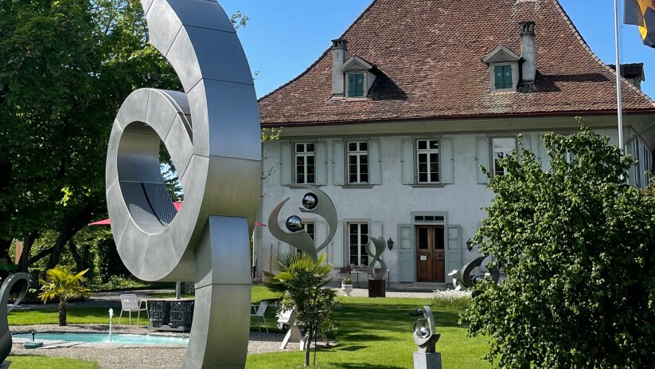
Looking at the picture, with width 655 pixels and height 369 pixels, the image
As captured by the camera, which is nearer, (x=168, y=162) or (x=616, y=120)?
(x=168, y=162)

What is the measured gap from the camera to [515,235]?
12.6 metres

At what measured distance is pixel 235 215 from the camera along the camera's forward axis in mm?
6034

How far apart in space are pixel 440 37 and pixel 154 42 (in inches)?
1091

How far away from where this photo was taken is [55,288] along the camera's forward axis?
19.9 m

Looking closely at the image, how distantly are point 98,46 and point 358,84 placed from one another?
19.6m

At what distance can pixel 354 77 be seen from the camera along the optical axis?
103 ft

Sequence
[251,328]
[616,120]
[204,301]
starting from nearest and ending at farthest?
[204,301], [251,328], [616,120]

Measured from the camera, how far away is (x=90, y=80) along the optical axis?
12.4 m

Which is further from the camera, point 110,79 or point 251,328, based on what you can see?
point 251,328

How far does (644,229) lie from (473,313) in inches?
110

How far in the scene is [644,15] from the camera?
22.8 m

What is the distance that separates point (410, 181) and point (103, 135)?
19025 millimetres

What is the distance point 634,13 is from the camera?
22849 mm

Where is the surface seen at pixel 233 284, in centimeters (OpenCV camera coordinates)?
(-70, 74, 587)

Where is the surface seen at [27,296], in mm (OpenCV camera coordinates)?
(-10292, 3848, 26660)

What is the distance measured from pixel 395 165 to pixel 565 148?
57.2 ft

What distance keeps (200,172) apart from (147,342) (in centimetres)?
1260

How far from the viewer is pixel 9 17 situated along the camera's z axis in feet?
36.0

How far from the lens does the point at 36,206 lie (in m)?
12.0

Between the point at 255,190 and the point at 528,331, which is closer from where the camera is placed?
the point at 255,190

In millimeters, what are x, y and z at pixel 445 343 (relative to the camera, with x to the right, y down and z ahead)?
(2321, 3154, 15955)

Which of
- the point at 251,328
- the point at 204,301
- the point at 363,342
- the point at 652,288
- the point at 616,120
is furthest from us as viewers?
the point at 616,120
